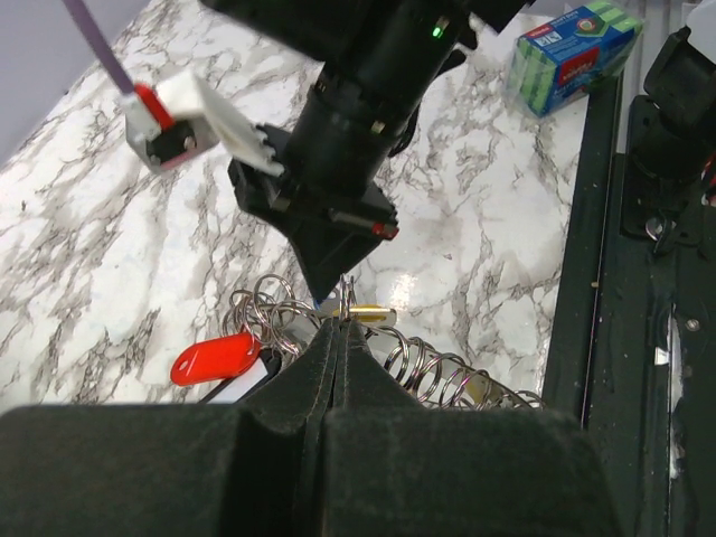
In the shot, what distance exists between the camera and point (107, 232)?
1.658 feet

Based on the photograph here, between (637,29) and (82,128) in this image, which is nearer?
(637,29)

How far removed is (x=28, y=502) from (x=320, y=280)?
294 millimetres

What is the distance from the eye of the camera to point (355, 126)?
233 mm

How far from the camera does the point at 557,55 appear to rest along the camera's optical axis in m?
0.459

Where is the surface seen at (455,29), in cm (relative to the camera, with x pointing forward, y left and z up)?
(21.3, -4.7, 12.0)

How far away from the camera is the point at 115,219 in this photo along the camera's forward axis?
51.2 centimetres

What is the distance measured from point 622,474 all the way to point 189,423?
402mm

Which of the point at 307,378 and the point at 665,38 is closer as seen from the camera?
the point at 307,378

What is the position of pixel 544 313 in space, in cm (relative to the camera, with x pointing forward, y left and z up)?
(40.6, -17.1, -3.7)

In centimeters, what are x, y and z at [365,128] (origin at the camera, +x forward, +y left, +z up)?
(23.4, -0.2, 7.8)

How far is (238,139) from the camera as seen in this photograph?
8.63 inches

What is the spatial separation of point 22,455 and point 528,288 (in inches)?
16.95

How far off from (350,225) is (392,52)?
3.87 inches

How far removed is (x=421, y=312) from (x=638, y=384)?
194 millimetres

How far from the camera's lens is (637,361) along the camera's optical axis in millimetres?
378

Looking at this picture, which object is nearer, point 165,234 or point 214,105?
point 214,105

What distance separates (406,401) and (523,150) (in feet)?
1.582

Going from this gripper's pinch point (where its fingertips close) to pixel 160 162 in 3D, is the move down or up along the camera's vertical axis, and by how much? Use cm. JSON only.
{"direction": "up", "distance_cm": 7.4}

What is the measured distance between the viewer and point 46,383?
1.392ft

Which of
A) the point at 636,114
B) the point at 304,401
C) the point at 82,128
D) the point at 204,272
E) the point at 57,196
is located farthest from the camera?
the point at 82,128

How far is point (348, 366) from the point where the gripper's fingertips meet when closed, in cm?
4.9

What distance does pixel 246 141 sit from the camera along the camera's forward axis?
22.5cm

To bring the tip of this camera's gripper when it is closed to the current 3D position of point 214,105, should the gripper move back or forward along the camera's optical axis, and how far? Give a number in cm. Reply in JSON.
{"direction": "forward", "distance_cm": 6.7}

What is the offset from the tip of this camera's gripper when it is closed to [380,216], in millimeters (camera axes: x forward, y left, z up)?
(122, -19, 54)

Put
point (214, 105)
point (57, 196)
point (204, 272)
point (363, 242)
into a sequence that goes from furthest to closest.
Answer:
point (57, 196) → point (204, 272) → point (363, 242) → point (214, 105)

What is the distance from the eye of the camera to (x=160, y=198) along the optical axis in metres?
0.521
